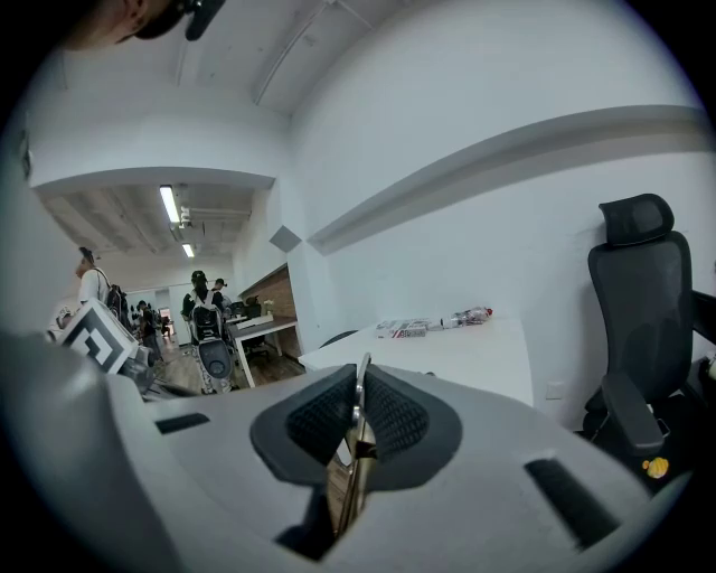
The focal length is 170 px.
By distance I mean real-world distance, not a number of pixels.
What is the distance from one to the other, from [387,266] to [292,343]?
196.1cm

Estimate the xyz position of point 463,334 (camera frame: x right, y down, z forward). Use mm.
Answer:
(422, 208, 603)

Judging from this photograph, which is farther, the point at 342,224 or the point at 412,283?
the point at 342,224

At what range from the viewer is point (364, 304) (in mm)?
1218

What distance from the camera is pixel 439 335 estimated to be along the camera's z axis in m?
0.659

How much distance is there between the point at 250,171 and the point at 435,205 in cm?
150.4

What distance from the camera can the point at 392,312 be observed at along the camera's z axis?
3.453 feet

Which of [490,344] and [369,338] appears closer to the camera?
[490,344]

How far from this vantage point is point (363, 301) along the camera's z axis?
3.999 feet

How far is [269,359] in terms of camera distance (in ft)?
8.464

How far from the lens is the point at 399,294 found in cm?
99.7

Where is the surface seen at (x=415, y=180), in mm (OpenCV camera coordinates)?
(280, -507, 740)

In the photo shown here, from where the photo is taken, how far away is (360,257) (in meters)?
1.179

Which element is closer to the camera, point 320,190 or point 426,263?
point 426,263

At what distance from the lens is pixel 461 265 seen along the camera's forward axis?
0.732 metres

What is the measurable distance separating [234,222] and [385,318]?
14.558 ft

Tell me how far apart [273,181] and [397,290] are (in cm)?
150.4
